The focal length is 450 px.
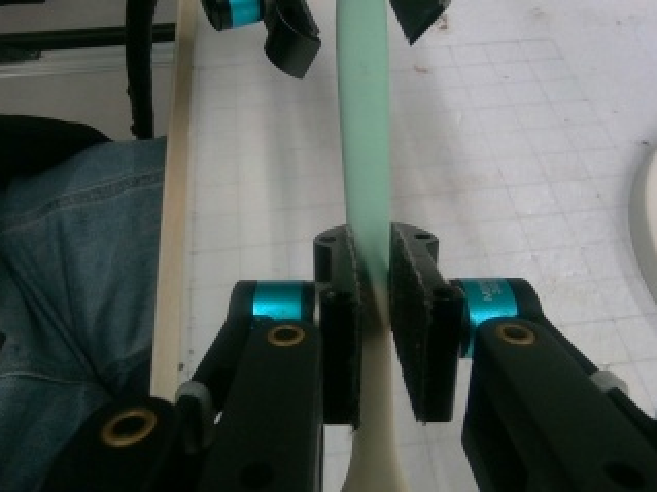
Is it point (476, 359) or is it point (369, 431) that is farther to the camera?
point (369, 431)

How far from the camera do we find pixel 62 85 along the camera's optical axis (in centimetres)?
124.9

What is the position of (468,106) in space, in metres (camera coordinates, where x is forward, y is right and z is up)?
(0.270, 0.084, 0.084)

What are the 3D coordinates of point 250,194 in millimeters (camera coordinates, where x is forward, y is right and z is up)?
(237, -41, 27)

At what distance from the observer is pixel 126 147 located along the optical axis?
35.1 centimetres

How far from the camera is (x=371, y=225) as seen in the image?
100 mm

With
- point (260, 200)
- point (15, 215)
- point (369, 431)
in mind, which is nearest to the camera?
point (369, 431)

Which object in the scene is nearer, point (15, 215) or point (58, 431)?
point (58, 431)

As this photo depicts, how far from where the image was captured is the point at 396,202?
0.766ft

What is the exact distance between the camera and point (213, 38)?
305mm

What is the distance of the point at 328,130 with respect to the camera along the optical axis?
10.22 inches

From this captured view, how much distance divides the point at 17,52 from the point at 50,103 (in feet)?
0.768

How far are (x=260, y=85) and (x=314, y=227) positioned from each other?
0.111 metres

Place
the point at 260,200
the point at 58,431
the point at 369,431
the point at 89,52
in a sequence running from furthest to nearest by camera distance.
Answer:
1. the point at 89,52
2. the point at 58,431
3. the point at 260,200
4. the point at 369,431

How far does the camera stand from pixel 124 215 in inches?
12.52

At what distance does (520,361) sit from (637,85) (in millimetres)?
297

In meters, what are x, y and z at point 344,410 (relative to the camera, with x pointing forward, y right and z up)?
(0.078, 0.003, -0.029)

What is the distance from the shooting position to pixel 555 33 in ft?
1.001

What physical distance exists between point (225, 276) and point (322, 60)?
0.162 meters

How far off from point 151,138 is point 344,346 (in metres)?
0.341

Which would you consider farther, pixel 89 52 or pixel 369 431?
pixel 89 52

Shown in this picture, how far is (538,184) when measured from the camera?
23.9 centimetres

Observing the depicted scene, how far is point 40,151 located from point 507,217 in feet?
1.125
